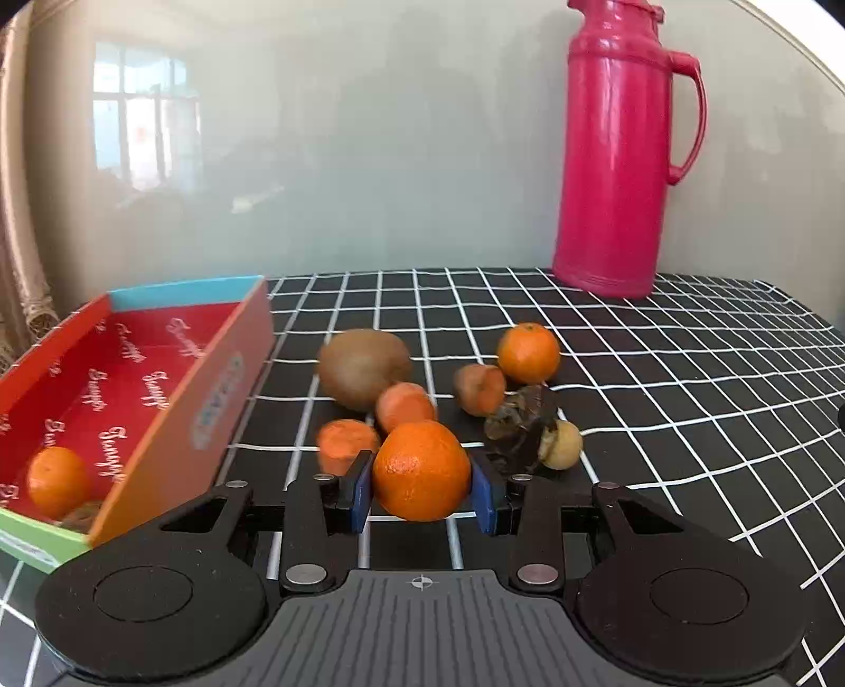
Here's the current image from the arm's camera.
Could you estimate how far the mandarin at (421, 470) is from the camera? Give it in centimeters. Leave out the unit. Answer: 12.0
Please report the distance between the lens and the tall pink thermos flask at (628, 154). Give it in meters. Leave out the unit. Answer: 0.330
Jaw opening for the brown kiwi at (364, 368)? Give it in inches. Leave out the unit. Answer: 2.0
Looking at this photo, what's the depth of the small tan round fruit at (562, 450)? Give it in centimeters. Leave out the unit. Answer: 18.1
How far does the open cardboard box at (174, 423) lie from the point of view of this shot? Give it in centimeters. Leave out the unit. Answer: 14.3
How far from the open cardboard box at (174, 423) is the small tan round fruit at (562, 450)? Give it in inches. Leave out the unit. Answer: 7.0
